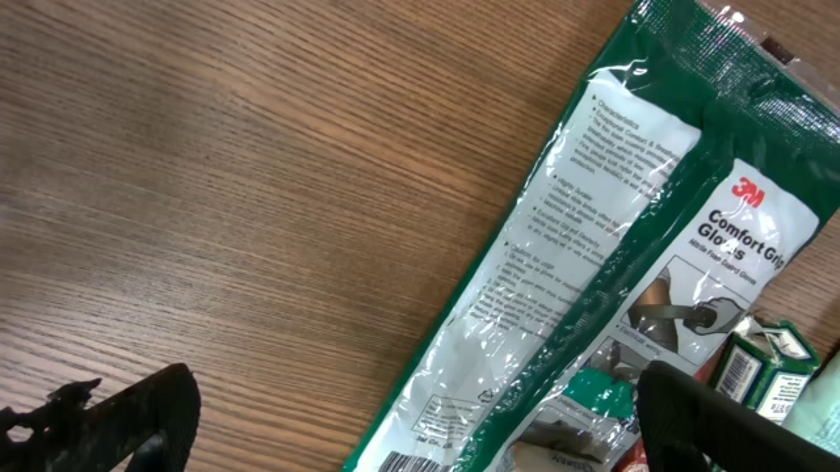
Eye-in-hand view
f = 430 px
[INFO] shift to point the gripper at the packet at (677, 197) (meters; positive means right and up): 0.110, 0.009
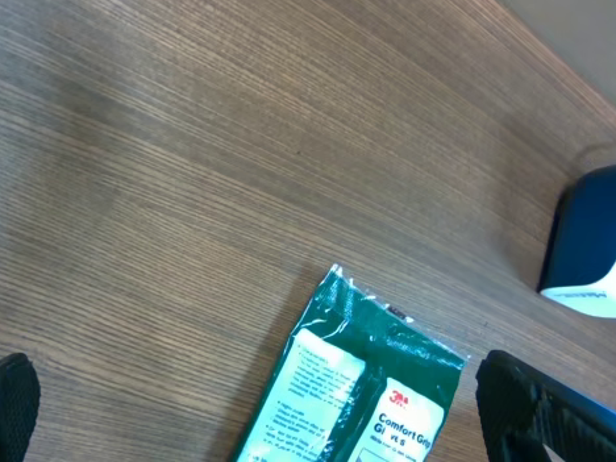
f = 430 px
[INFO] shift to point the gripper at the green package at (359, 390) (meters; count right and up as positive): 0.065, -0.144
